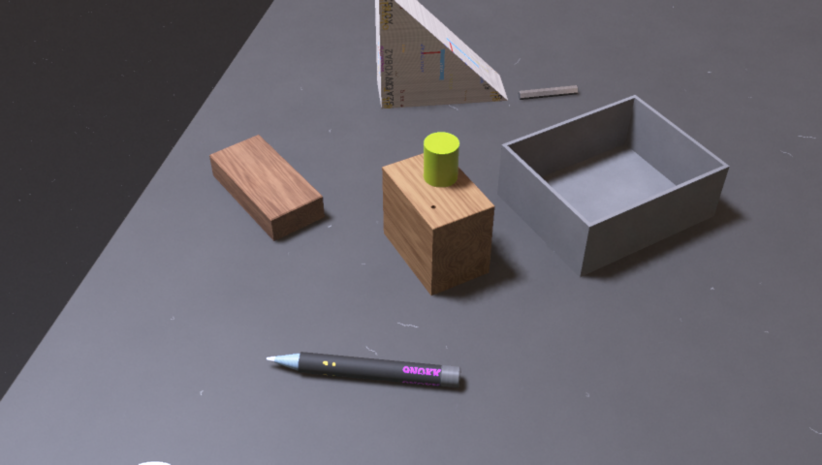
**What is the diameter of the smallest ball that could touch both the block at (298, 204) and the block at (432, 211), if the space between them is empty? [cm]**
5.7

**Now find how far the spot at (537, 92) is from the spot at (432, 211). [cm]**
29.5

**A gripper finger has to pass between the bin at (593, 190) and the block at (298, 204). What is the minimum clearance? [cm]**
16.1

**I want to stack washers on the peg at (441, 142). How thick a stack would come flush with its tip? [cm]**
3.5

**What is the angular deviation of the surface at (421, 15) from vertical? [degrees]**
44

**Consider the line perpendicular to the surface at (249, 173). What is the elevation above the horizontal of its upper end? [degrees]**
90

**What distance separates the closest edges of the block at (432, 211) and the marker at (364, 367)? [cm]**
7.9

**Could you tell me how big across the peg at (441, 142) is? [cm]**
2.8

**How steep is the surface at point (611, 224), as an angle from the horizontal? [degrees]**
90

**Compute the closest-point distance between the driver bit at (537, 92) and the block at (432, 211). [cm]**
19.7

